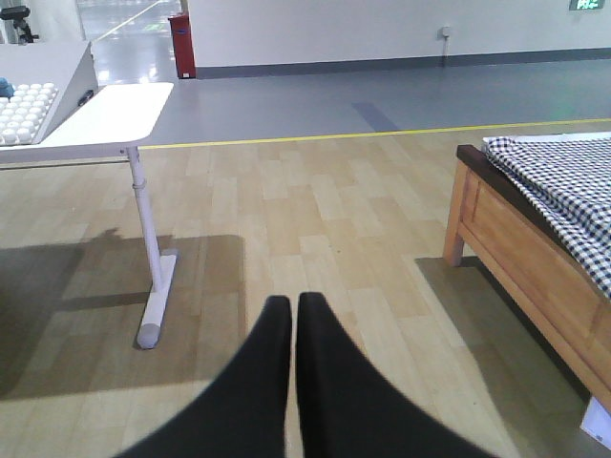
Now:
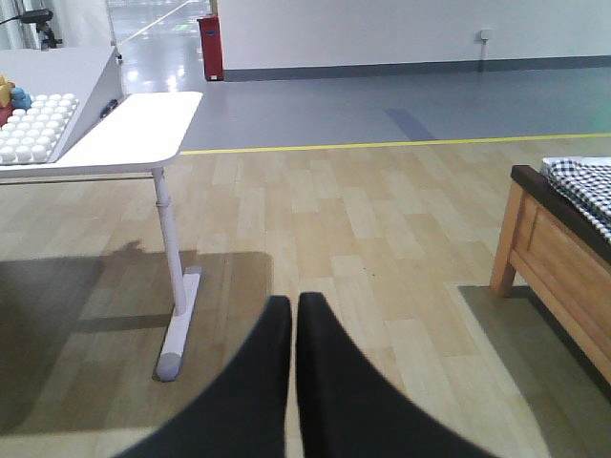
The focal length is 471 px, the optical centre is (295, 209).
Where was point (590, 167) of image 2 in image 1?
[522, 143]
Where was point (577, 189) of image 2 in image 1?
[509, 162]
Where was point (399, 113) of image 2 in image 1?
[365, 106]
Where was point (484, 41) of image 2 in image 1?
[445, 38]
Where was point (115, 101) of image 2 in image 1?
[92, 91]
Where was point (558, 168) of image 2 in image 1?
[494, 145]
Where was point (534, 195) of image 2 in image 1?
[475, 170]
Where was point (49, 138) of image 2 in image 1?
[32, 122]
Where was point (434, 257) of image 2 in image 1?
[394, 234]
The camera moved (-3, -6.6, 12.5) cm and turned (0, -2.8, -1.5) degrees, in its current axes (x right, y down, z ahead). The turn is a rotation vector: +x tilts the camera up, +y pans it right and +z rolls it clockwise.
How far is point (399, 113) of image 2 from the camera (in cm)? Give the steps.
Same point in image 1: (365, 106)
Lens distortion: small
Without the rotation = (365, 106) rotated by (0, 2.8, 1.5) degrees = (391, 107)
Parallax in x = 391 − 399 = -8 px, too small to triangulate
Estimated depth ≈ 340.6 cm
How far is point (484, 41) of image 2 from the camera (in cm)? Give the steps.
Same point in image 1: (445, 38)
Lens distortion: small
Without the rotation = (445, 38) rotated by (0, 2.8, 1.5) degrees = (475, 39)
Parallax in x = 475 − 484 = -9 px, too small to triangulate
Estimated depth ≈ 443.3 cm
